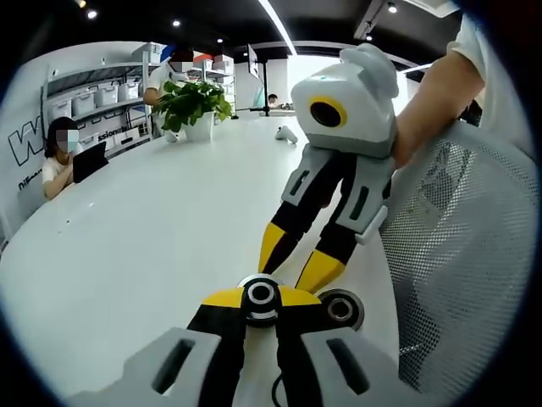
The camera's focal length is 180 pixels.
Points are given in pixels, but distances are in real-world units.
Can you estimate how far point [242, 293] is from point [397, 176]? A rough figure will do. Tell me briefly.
Approximately 0.26 m.

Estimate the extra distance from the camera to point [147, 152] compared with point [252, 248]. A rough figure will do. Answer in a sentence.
That's about 0.48 m.

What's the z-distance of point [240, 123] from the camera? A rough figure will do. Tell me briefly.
Approximately 1.22 m.

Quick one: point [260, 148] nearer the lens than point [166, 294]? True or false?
false

